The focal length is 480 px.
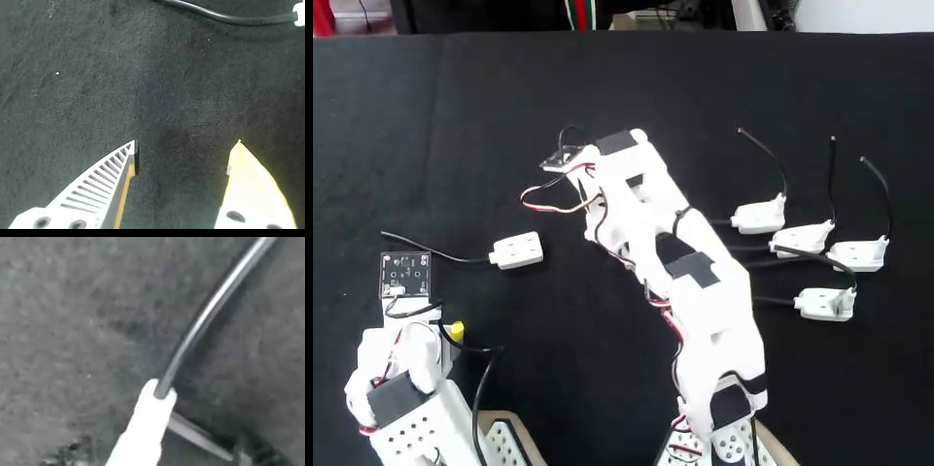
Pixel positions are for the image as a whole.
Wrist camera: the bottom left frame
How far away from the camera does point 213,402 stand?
0.369 feet

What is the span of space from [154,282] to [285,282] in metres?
0.025

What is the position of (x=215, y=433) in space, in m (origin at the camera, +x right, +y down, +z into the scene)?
(0.016, 0.020, 0.119)

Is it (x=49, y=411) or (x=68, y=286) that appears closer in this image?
(x=68, y=286)

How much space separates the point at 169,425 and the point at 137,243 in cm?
4.7

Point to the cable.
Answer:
(251, 258)

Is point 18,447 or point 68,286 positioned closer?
point 68,286

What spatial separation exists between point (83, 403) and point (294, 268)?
58 mm

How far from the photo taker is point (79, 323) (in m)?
0.104

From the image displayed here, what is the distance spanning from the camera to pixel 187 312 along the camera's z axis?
0.099m

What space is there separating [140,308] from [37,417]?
43 millimetres

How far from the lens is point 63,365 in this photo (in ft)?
0.364

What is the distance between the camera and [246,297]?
3.78 inches

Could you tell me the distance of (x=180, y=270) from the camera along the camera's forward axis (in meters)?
0.094

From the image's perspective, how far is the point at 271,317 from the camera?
9.8 centimetres

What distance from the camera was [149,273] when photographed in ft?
0.312

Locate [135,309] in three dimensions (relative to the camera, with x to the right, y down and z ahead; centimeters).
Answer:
(-0.4, -0.9, 10.0)

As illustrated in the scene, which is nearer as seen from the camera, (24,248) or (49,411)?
(24,248)
